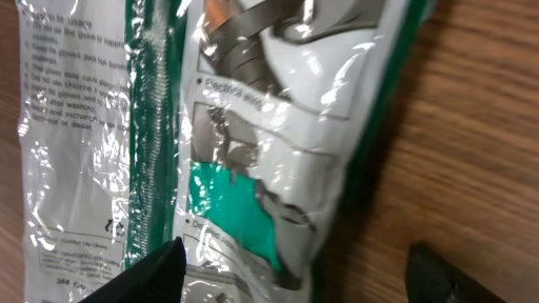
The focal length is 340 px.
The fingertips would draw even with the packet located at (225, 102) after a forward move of 0.013 meters.
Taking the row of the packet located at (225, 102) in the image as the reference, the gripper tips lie below it.
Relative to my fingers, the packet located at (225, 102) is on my left.
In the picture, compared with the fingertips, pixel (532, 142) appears higher.
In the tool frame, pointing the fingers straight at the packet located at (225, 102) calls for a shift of 0.018 meters left and 0.041 meters up.
